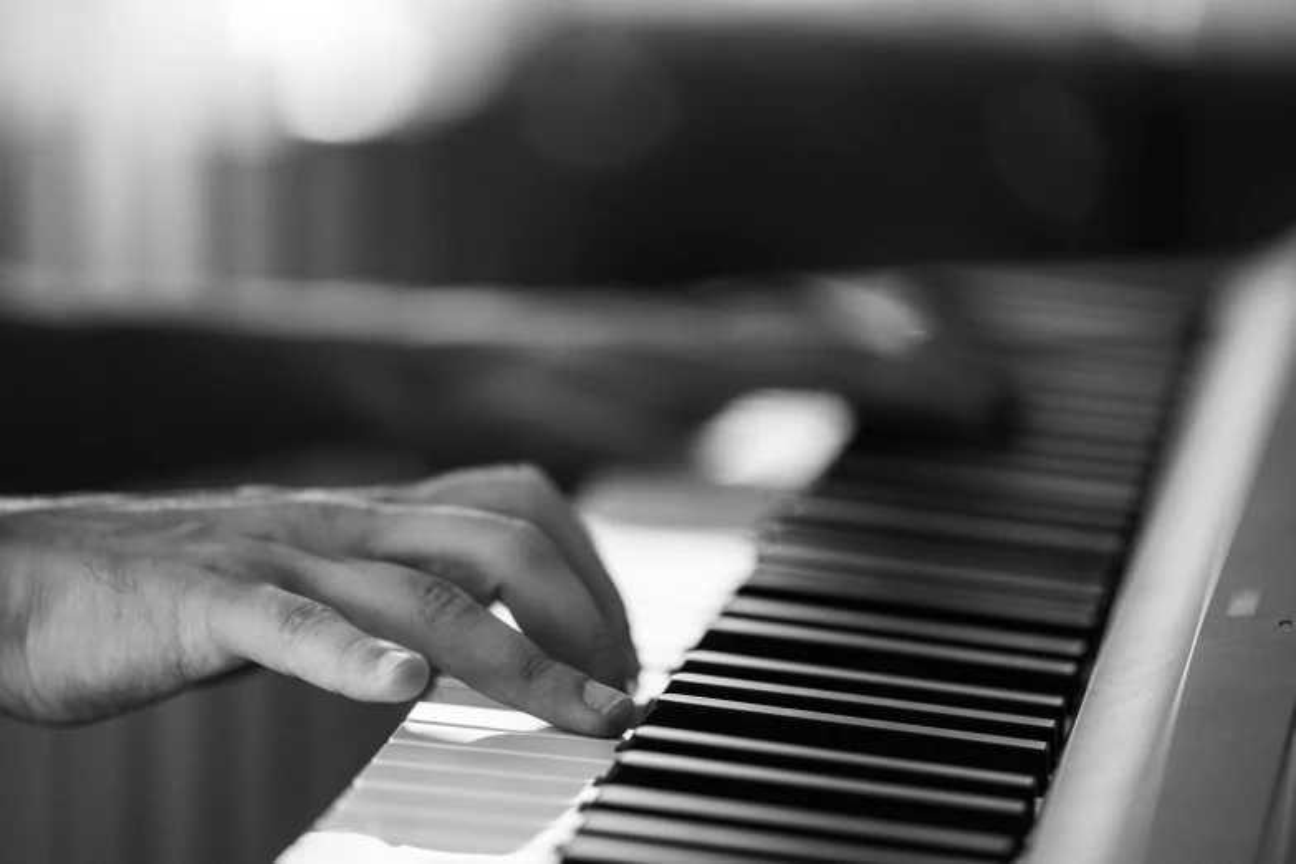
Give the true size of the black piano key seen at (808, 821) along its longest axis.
8.7 centimetres
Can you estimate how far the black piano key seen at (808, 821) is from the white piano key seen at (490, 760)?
7.7 centimetres
